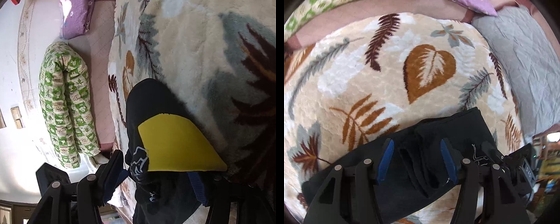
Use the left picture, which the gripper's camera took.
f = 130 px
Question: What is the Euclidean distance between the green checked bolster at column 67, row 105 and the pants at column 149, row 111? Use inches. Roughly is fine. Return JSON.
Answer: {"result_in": 17}

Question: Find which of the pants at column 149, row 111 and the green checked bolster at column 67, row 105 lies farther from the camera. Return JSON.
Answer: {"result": "green checked bolster"}

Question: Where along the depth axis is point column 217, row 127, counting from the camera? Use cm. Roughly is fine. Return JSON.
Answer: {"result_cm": 8}

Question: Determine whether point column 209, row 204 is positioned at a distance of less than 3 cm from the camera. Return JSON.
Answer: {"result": false}

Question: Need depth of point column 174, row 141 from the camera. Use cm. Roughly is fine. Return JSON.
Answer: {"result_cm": 8}

